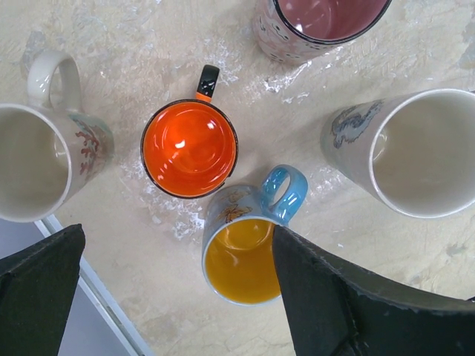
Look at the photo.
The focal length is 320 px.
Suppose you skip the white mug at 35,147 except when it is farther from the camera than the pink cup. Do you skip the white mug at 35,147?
no
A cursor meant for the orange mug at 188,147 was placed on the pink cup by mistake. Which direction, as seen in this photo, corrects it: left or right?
left
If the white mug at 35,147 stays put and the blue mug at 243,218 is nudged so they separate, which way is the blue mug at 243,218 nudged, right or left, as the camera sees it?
right
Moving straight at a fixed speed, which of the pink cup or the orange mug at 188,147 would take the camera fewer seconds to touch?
the pink cup
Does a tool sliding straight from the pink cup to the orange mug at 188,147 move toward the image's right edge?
no
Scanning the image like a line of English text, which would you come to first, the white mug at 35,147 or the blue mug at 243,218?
the white mug
